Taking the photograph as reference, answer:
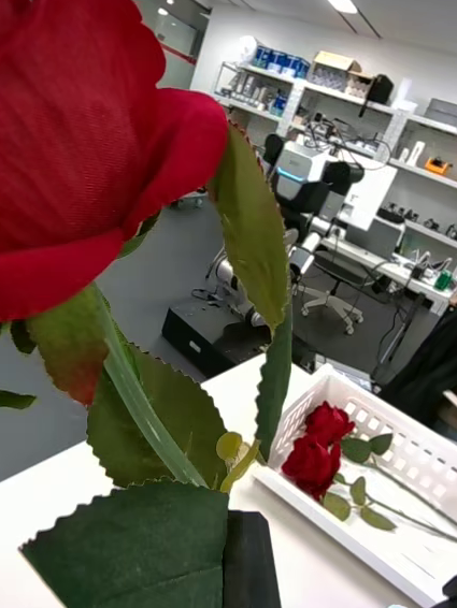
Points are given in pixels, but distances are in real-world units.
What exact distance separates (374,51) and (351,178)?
4.59 meters

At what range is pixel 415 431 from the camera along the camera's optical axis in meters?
0.75

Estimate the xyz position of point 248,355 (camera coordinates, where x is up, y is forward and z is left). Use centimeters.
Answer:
(-27.1, 223.5, -10.7)

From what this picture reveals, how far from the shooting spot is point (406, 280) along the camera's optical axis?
258.7cm

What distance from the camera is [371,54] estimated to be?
217.62 inches

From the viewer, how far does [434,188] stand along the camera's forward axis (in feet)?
17.58

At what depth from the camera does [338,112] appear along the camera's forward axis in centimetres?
566.9

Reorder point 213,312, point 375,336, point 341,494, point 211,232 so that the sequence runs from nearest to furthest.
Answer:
point 341,494 → point 213,312 → point 375,336 → point 211,232

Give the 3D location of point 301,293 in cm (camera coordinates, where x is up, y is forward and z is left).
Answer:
(9.4, 393.6, -67.6)

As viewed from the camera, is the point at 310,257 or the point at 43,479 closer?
the point at 43,479

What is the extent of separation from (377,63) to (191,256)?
3818mm

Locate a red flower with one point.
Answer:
(60, 152)

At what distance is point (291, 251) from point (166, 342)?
924 millimetres

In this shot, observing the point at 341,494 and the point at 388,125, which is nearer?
the point at 341,494

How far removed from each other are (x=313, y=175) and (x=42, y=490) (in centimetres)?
183.1

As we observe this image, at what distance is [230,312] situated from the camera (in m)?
2.64

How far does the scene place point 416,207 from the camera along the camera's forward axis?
5.53m

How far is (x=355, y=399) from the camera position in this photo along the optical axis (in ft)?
2.62
